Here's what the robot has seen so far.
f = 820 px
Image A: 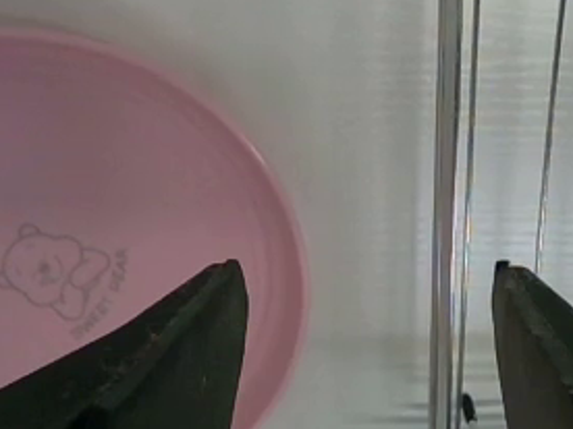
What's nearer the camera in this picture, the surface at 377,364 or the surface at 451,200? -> the surface at 451,200
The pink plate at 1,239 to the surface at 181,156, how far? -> ~0.076 meters
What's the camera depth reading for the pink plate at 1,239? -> ~0.325 meters
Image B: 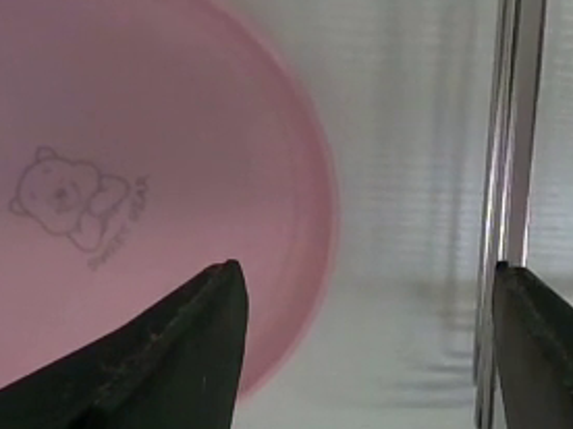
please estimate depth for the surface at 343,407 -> ~0.357 meters
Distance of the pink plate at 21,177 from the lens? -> ~0.310 meters
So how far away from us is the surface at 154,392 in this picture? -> ~0.097 meters
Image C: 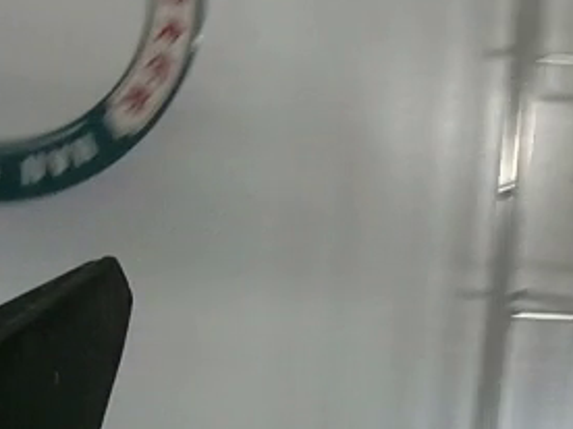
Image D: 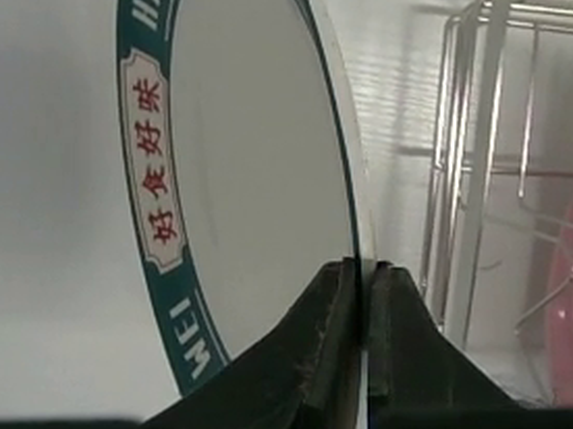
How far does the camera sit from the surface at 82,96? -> ~0.325 meters
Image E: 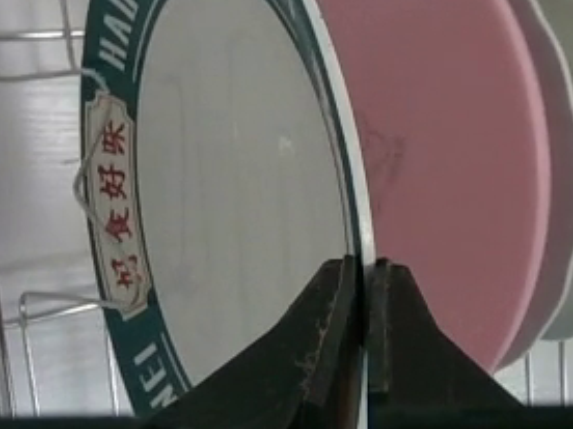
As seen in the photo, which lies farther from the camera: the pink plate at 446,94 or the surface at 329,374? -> the pink plate at 446,94
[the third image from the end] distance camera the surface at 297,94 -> ~0.345 meters
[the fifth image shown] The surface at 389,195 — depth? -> ~0.244 meters
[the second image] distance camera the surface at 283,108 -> ~0.298 meters
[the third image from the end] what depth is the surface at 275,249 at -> ~0.356 meters
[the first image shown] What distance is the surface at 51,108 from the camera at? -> ~0.305 meters
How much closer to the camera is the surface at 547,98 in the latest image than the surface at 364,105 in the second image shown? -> 0.083 meters
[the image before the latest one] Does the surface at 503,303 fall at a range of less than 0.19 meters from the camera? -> no
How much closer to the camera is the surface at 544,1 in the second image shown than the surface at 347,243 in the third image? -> 0.073 meters
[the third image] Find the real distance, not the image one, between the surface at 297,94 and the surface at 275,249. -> ~0.068 meters
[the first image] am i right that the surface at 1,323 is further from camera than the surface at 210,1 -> yes
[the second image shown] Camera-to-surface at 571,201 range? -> ~0.317 meters
